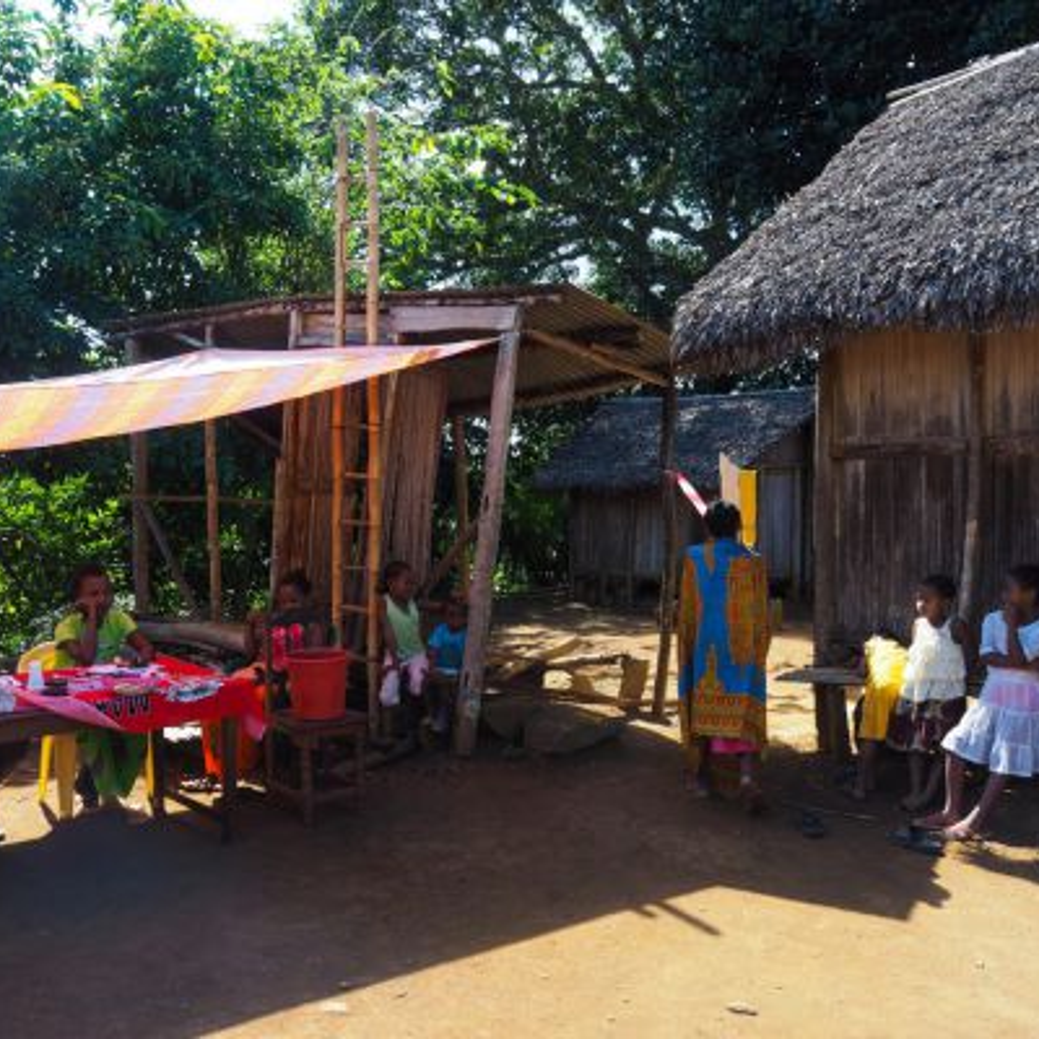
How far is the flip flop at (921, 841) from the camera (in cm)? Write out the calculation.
Opposite edges: (891, 833), (944, 850)
Physical size ≈ 27.3 cm
Size in the image = √((944 − 891)² + (850 − 833)²) = 56 px
Focal length ≈ 1110 px
Depth = focal length × physical size ÷ size in the image = 1110 × 27.3 ÷ 56 = 541.1 cm
